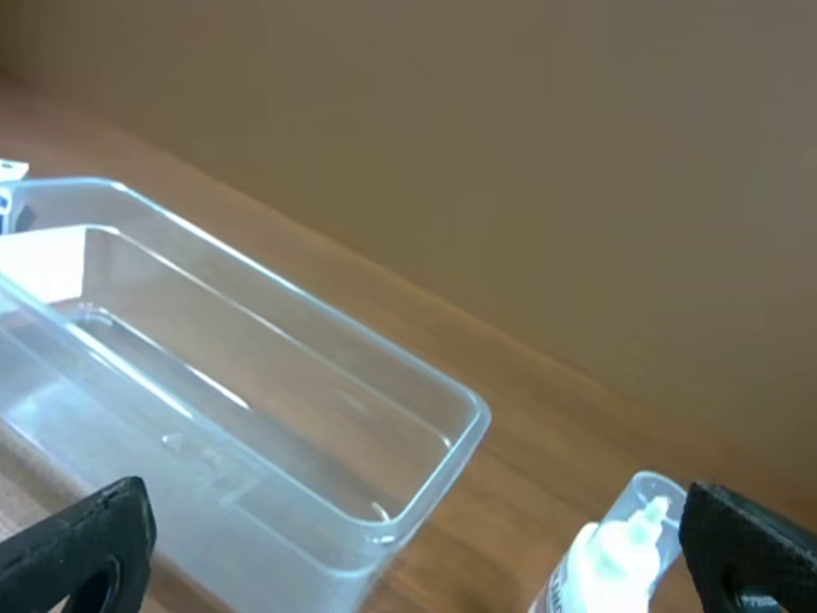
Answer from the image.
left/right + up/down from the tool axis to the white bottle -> Right by 7.7 centimeters, down by 11.0 centimeters.
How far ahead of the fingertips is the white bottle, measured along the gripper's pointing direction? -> 8.8 centimeters.
